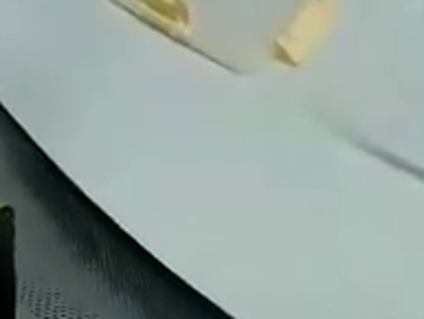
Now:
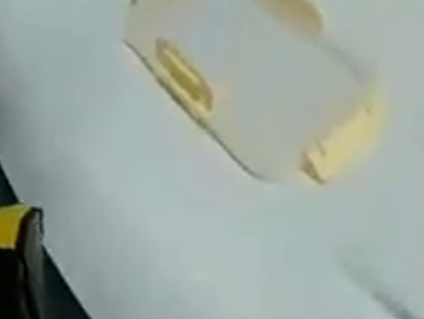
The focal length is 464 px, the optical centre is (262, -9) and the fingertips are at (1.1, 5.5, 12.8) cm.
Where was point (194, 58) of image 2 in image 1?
out of view
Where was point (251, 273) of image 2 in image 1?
[246, 148]
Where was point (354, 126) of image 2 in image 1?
[310, 12]
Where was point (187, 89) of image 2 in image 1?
[166, 13]
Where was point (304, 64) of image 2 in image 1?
out of view
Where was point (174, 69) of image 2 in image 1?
[153, 0]
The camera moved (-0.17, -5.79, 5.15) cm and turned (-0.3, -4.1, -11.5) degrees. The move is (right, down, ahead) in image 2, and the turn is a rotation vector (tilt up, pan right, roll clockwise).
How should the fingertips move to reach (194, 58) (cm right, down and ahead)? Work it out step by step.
Same point in image 1: out of view, so can't triangulate
Depth by eye ≈ 31.7 cm
Right of the camera = (x - centre x) · depth / focal length = (194 - 262) · 31.7 / 464 = -4.6 cm
Down from the camera = (y - centre y) · depth / focal length = (58 - (-9)) · 31.7 / 464 = 4.6 cm
From the fingertips = (right, down, depth) - fingertips = (-4.6, 4.6, 31.7) - (1.1, 5.5, 12.8) = (-5.7, -0.9, 18.9) cm
If I closed now, would that point be between the fingertips? no
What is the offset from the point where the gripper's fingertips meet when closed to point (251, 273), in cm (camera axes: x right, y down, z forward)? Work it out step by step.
Same point in image 1: (246, 148)
Lens distortion: too large to triangulate
Depth by eye ≈ 20.8 cm
Right of the camera ≈ -0.6 cm
Down from the camera ≈ 14.6 cm
From the fingertips = (right, down, depth) - fingertips = (-0.6, 14.6, 20.8) - (1.1, 5.5, 12.8) = (-1.7, 9.1, 8.0) cm
If I closed now, would that point be between the fingertips? no
